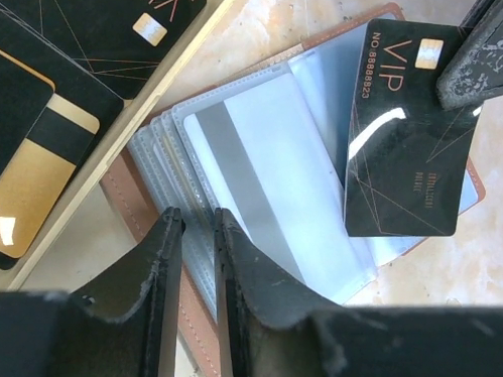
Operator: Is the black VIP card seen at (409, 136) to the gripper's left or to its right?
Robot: Should be right.
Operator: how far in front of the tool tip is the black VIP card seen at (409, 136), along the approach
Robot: Approx. 3.7 cm.
